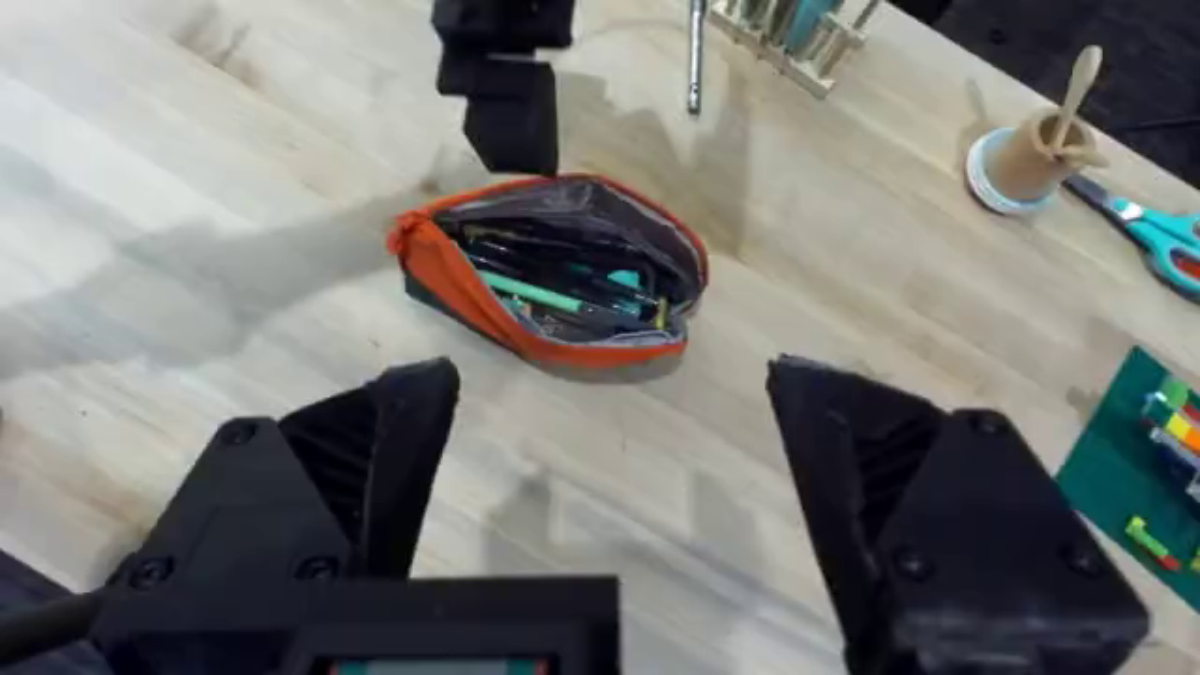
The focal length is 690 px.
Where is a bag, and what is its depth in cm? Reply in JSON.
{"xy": [544, 336], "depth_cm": 47.6}
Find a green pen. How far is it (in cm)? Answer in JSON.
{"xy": [559, 297], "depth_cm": 50.5}
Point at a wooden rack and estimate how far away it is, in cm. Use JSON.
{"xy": [788, 34], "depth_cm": 57.7}
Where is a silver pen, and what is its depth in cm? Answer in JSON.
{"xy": [694, 55], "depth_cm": 60.8}
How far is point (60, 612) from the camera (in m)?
0.36
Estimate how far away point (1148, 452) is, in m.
0.58
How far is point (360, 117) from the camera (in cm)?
55.4
